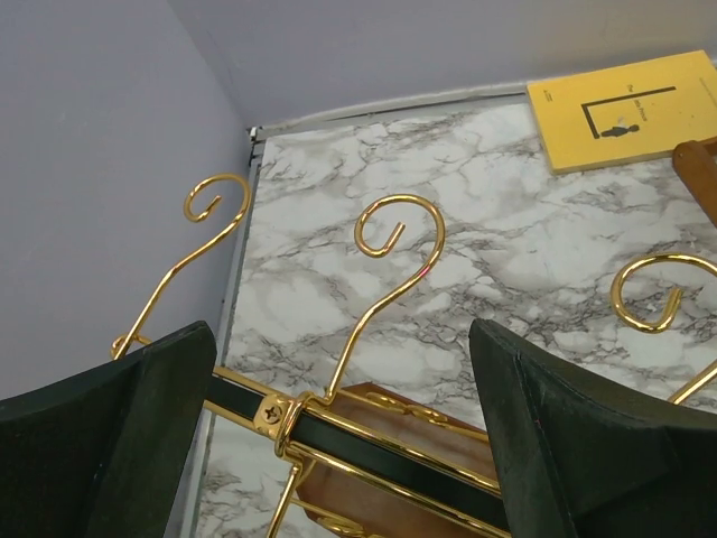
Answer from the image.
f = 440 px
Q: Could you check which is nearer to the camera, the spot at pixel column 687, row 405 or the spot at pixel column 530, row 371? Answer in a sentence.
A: It looks like the spot at pixel column 530, row 371 is nearer.
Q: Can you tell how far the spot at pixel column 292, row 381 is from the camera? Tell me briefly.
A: 48.4 cm from the camera.
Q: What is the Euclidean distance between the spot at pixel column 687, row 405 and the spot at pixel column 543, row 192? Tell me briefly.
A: About 26.4 cm.
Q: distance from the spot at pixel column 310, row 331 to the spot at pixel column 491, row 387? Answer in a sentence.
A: My estimate is 39.2 cm.
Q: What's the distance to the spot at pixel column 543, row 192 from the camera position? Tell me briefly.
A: 52.2 cm from the camera.
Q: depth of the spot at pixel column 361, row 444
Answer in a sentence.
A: I'd estimate 17.1 cm.
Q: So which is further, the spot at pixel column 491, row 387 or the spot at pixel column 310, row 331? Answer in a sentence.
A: The spot at pixel column 310, row 331 lies farther out.
